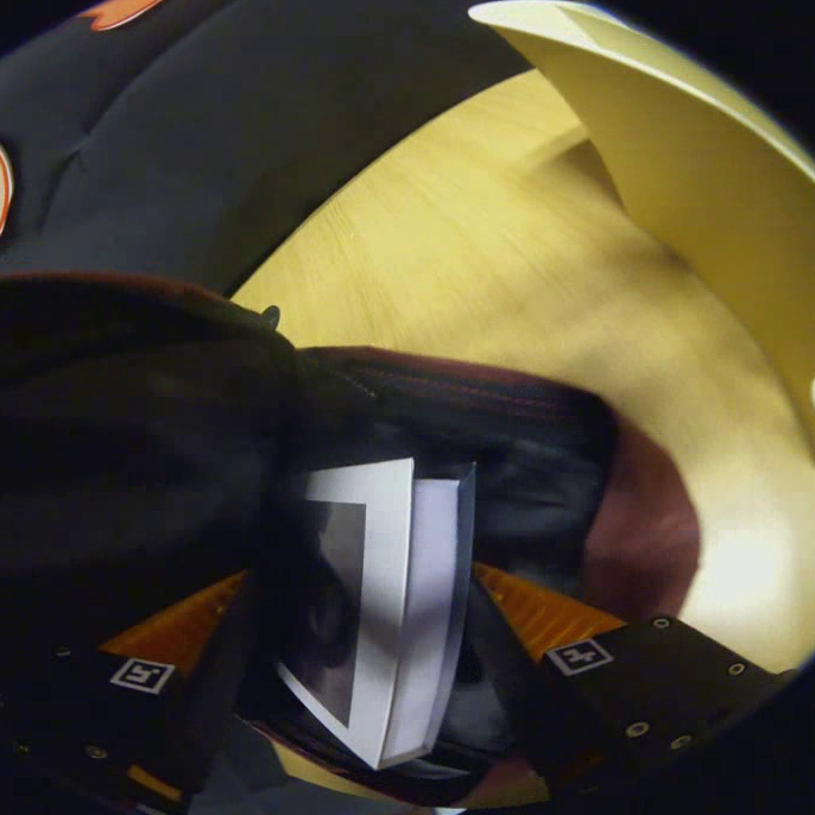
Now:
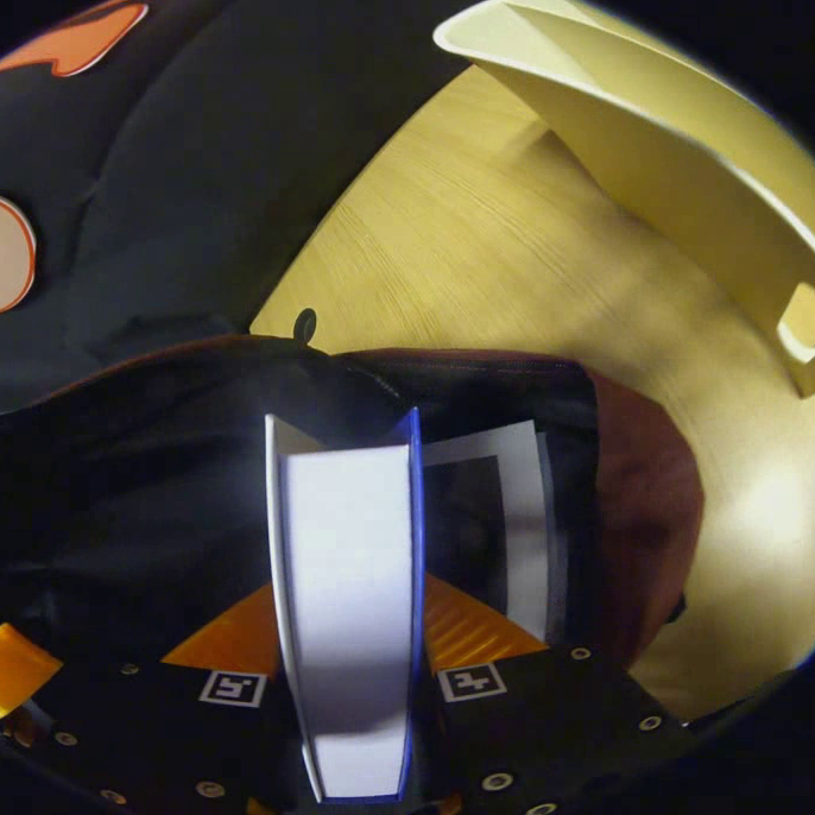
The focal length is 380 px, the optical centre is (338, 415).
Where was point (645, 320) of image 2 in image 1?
[654, 356]
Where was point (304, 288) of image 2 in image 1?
[275, 284]
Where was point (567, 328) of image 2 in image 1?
[559, 353]
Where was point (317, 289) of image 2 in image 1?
[289, 287]
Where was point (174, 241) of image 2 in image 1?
[148, 213]
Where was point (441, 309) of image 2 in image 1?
[415, 319]
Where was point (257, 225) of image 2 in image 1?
[239, 209]
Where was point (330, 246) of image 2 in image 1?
[311, 243]
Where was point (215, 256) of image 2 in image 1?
[188, 235]
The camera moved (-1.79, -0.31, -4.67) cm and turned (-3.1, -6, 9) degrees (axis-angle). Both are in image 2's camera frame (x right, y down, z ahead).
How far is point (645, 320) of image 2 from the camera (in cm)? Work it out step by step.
In image 1: (654, 356)
Lens distortion: too large to triangulate
Depth by eye: about 17.5 cm
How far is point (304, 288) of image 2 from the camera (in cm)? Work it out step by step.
In image 1: (275, 284)
Lens distortion: too large to triangulate
Depth by eye: about 49.1 cm
